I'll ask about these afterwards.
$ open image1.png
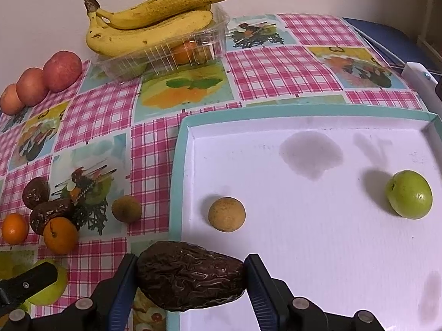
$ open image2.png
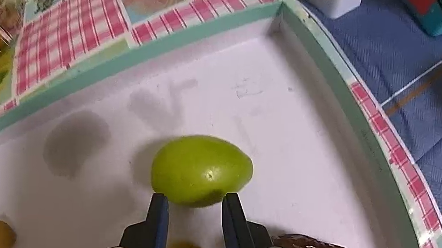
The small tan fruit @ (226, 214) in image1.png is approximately 2.7 centimeters in width.
